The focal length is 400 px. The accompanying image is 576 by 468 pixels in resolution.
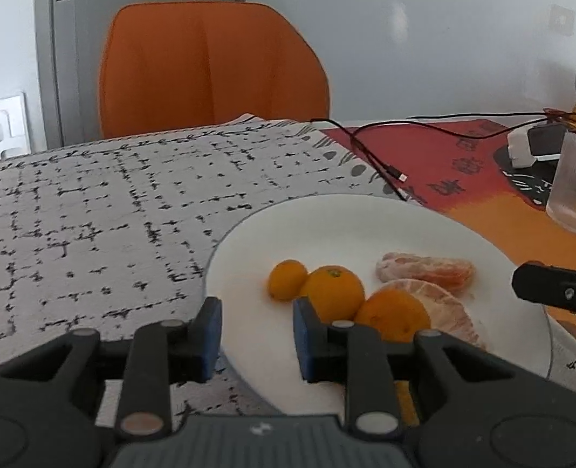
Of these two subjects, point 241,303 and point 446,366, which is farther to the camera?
point 241,303

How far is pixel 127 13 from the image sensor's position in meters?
0.582

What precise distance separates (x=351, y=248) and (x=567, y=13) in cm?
69.2

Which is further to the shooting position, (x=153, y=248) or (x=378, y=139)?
(x=378, y=139)

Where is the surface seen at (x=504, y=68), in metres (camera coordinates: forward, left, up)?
(0.702, -0.460, 0.338)

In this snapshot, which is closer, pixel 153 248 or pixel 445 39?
pixel 153 248

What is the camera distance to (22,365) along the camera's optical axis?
71 millimetres

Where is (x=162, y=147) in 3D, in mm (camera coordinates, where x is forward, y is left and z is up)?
(426, 140, 96)

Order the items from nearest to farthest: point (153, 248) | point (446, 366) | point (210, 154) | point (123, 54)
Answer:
point (446, 366), point (153, 248), point (210, 154), point (123, 54)

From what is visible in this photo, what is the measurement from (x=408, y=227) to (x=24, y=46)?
5.089 feet

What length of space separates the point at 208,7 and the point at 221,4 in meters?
0.034

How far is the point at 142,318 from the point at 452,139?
538 mm

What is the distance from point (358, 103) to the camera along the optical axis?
3.679ft

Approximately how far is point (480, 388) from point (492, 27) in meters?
0.873

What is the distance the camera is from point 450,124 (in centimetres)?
66.1

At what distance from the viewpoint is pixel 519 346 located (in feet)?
0.668

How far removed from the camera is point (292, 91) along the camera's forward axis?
77.6cm

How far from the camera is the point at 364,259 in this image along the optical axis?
0.926 feet

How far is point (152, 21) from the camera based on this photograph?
0.615 m

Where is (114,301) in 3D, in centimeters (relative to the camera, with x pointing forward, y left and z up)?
(23.1, 10.7, -4.3)

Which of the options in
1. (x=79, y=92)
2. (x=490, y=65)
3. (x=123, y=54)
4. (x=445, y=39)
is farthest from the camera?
(x=79, y=92)

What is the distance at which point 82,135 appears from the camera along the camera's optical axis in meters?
1.469

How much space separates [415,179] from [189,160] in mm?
252
